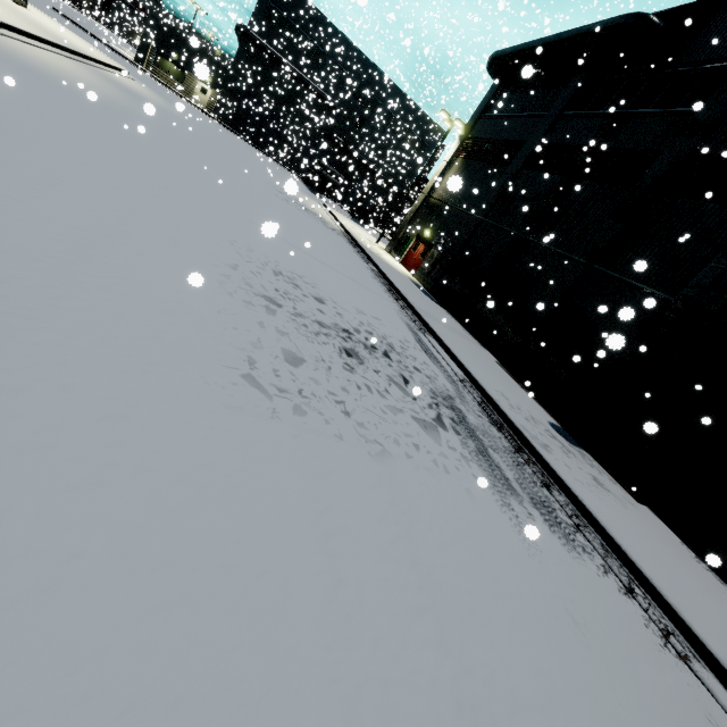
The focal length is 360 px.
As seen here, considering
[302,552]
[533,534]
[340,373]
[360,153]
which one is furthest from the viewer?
[360,153]

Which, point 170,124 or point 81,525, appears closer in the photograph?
point 81,525

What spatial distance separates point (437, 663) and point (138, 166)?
10.9 meters

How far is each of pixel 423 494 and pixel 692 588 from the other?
6032 millimetres

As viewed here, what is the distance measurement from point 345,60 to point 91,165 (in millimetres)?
46893

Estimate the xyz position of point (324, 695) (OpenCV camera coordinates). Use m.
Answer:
(-0.23, 1.91, 2.09)

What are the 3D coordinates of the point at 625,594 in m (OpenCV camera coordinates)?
(3.86, 3.41, 5.36)

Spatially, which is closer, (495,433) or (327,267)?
(495,433)

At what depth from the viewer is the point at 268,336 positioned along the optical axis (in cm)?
538

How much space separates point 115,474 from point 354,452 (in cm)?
242

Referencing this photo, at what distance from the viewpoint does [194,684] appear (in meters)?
1.82

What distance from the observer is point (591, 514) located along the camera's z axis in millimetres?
6629

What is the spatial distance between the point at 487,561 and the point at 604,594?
2365 millimetres

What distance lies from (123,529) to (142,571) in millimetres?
286

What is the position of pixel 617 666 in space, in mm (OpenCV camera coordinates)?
(2726, 3250, 3902)

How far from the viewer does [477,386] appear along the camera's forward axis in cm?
992

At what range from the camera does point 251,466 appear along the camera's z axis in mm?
3178

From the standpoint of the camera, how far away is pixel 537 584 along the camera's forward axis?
425cm

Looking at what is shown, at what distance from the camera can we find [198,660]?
190 cm

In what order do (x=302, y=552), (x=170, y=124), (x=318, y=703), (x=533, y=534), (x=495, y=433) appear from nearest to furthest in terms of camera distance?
(x=318, y=703) → (x=302, y=552) → (x=533, y=534) → (x=495, y=433) → (x=170, y=124)

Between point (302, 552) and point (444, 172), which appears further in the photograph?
point (444, 172)

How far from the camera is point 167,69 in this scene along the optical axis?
127ft

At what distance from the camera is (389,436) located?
5055 mm
